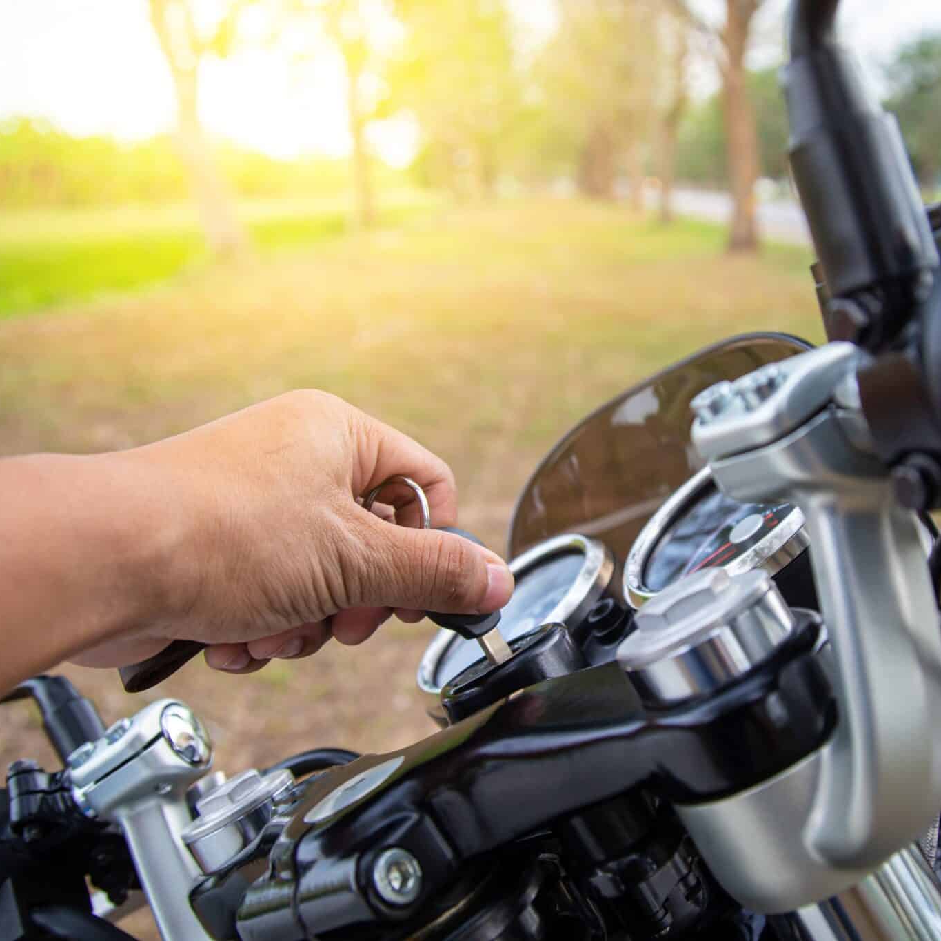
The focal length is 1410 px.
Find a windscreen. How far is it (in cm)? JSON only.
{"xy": [633, 451], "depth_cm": 69.1}
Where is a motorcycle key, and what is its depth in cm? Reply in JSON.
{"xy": [456, 621], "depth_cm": 53.7}
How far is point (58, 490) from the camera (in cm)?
42.6
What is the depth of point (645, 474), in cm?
69.2
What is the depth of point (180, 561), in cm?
46.3
